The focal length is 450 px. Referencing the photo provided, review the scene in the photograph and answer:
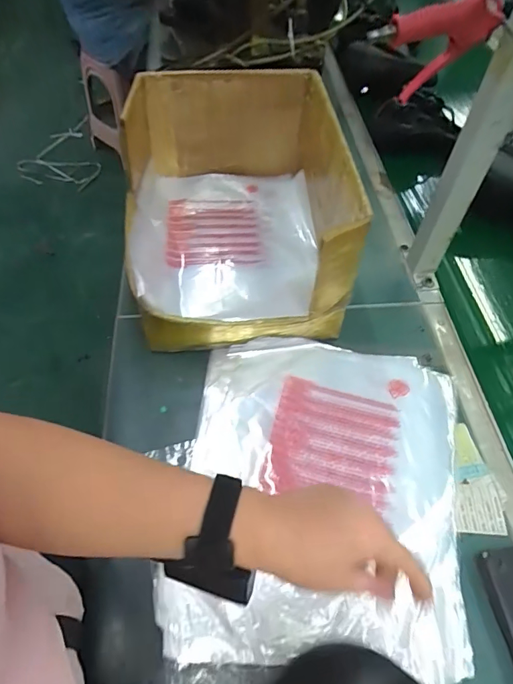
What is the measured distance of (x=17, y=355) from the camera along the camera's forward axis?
1574 millimetres

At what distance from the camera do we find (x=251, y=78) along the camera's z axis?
2.503 feet

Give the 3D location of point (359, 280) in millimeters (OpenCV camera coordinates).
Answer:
(182, -109, 783)

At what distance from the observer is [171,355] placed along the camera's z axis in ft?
2.22

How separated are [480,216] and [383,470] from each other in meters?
0.58

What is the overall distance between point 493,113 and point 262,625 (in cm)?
65.0

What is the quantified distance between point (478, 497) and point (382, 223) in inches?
20.55

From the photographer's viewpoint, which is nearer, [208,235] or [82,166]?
[208,235]

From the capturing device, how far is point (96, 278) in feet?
5.32

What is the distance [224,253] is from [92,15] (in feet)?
3.71

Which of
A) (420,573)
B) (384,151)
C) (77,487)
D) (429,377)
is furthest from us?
(384,151)

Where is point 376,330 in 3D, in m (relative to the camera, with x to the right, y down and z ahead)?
(0.197, -0.019, 0.728)

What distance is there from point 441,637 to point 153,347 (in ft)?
1.65

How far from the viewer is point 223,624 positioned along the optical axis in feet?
1.50

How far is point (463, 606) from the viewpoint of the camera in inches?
18.99

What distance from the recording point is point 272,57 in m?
1.11

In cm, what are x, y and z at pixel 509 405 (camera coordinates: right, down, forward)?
(65.9, 16.5, 115.9)

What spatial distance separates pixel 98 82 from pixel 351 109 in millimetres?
1078

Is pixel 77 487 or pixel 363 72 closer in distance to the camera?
pixel 77 487

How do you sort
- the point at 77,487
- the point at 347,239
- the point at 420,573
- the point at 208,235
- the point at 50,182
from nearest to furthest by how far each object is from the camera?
the point at 77,487 → the point at 420,573 → the point at 347,239 → the point at 208,235 → the point at 50,182

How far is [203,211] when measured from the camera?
83.3 centimetres

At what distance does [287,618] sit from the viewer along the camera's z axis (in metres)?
0.46

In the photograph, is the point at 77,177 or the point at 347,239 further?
the point at 77,177
